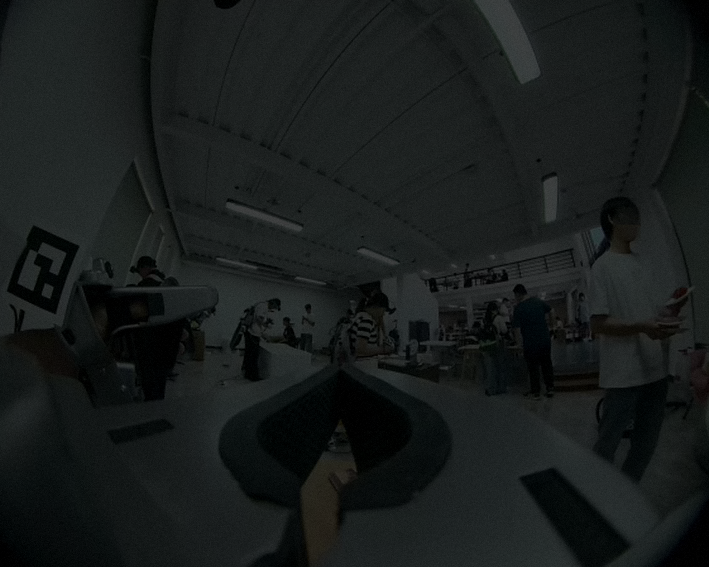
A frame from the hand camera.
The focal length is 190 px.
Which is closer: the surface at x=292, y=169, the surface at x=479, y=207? surface at x=292, y=169
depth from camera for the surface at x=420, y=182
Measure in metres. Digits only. 2.15
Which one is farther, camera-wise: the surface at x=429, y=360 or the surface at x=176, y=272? surface at x=176, y=272
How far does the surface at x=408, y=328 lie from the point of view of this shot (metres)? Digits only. 5.23
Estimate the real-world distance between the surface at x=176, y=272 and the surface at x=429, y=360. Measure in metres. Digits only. 6.03
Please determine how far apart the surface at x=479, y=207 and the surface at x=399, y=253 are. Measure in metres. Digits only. 2.23
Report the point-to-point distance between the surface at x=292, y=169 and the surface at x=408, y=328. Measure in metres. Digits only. 4.78
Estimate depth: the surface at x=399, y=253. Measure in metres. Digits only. 4.57
